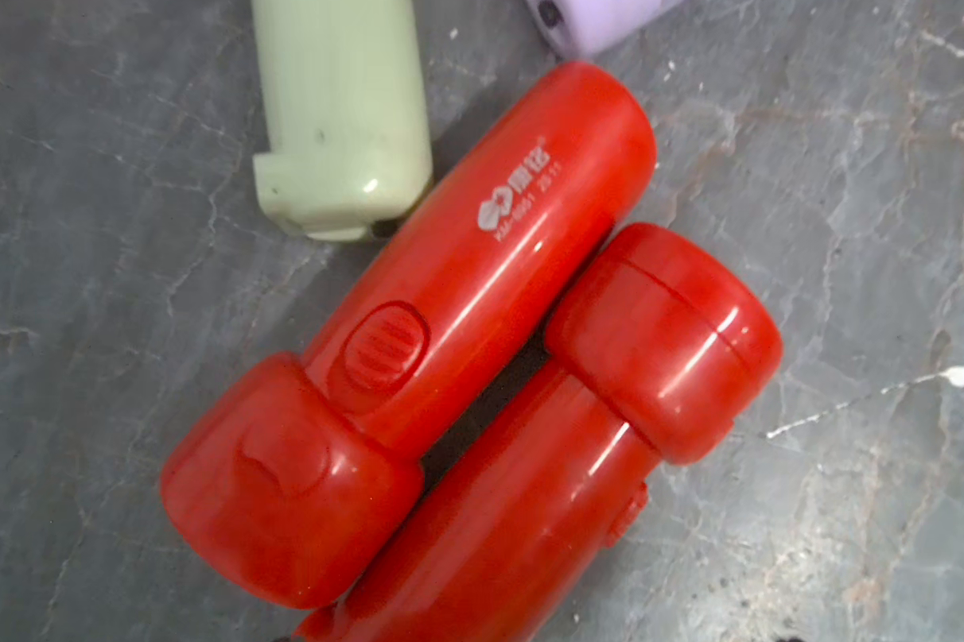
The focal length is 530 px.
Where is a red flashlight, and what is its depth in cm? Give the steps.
Pixel: (293, 477)
Edge pixels: (218, 570), (624, 87)
Size in the image = √((624 − 218)² + (570 − 87)²) = 631 px
Physical size ≈ 11.9 cm
Depth = focal length × physical size ÷ size in the image = 530 × 11.9 ÷ 631 = 10.0 cm
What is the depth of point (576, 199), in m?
0.111
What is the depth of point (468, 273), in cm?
10.7
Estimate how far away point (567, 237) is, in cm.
11.3
